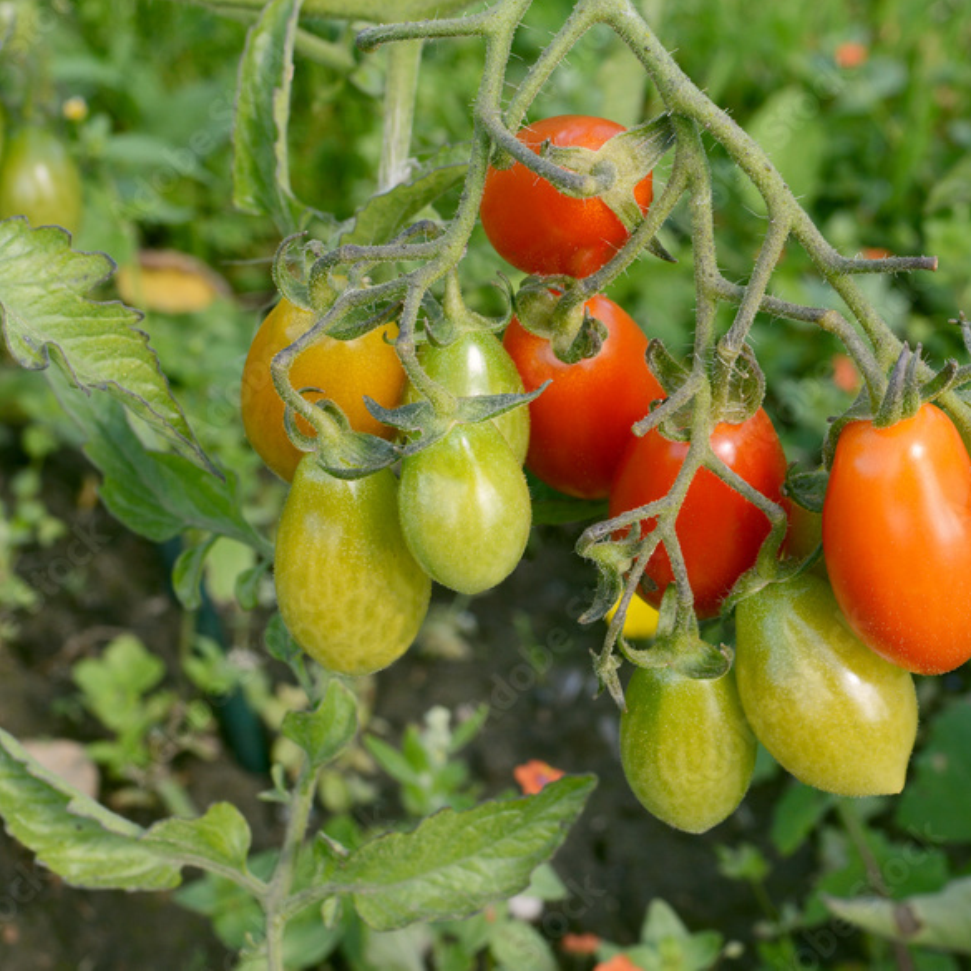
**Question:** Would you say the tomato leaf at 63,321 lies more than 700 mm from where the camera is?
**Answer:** No

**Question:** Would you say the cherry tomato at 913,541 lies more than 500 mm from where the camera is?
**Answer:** No

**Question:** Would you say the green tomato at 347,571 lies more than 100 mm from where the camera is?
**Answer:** Yes

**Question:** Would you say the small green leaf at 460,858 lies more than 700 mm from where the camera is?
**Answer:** No

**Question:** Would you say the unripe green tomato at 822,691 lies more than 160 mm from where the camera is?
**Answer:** Yes

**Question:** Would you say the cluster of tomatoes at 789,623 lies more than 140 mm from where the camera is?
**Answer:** Yes

